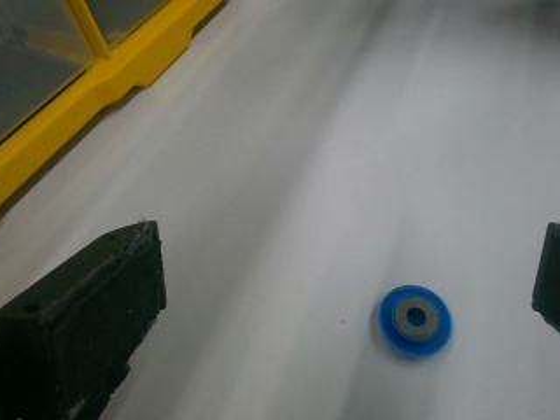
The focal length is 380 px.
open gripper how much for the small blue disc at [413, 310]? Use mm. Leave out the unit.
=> 28
